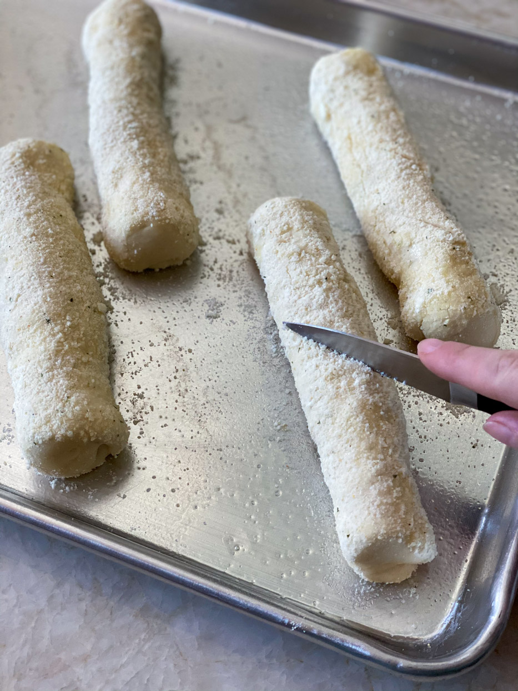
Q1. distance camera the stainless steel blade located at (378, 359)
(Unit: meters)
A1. Approximately 0.380 m.

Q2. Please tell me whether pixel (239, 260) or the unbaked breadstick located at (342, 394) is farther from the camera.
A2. Pixel (239, 260).

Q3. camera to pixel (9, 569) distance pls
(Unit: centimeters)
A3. Approximately 37.7 cm.

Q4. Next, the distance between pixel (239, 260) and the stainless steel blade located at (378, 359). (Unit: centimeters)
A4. Approximately 10.8 cm.

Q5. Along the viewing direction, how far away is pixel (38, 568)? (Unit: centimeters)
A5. Approximately 37.9 cm.

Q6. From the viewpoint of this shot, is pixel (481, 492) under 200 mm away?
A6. Nope.

